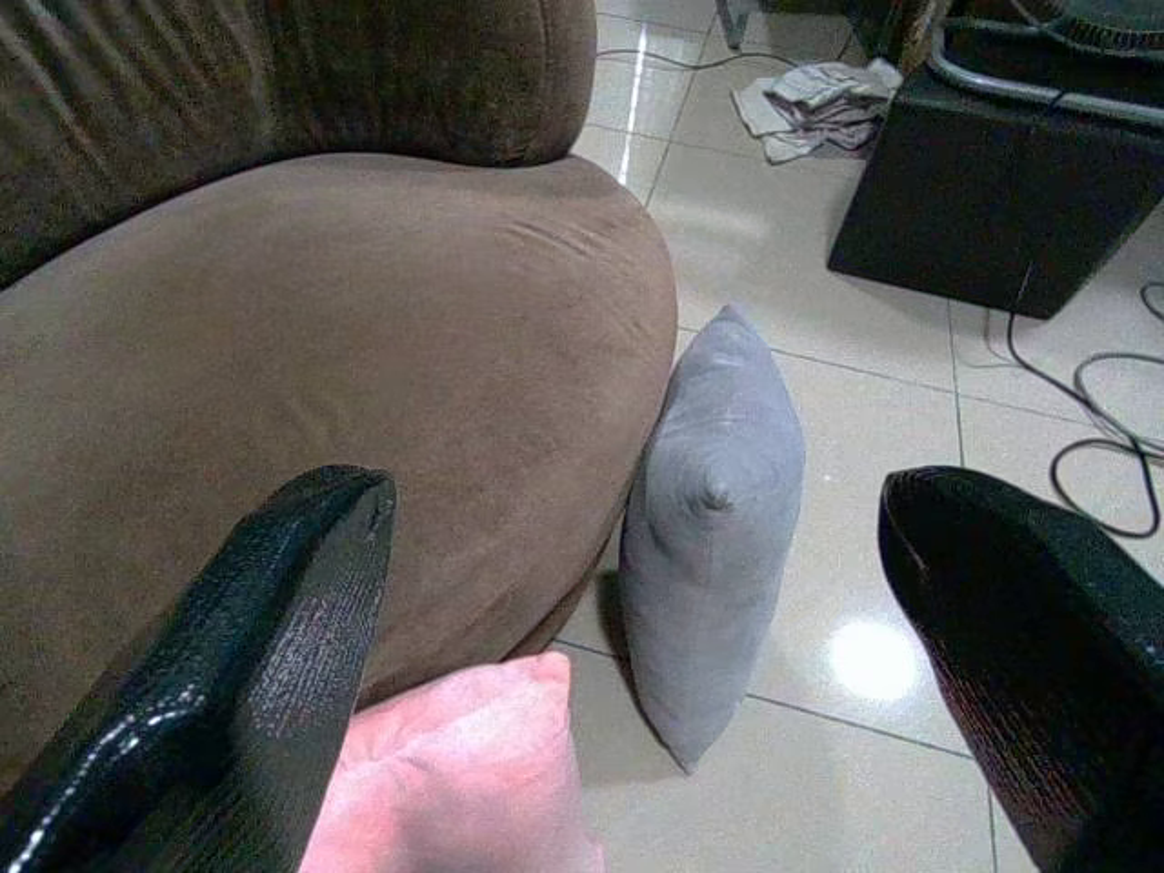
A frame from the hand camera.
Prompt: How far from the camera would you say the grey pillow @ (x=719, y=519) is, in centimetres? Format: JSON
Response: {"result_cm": 53.1}

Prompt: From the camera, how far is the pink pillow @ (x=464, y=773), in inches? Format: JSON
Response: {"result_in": 17.3}

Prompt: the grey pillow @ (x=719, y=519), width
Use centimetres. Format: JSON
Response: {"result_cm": 13.6}

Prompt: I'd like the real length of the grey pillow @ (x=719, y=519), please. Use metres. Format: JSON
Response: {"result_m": 0.410}

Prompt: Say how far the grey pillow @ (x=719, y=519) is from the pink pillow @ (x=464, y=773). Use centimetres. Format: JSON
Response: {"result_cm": 23.7}

